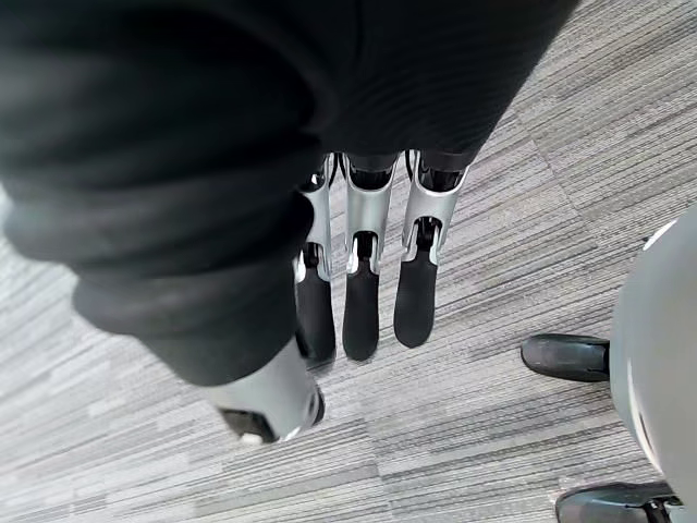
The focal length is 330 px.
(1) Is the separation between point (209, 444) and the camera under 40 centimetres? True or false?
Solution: False
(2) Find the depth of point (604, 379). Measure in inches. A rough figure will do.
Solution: 19 inches
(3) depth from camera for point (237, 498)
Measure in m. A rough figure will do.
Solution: 0.71 metres
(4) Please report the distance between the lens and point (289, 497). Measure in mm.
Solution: 665 millimetres
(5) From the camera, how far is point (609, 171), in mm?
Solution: 534 millimetres
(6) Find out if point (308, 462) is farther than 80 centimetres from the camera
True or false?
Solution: False
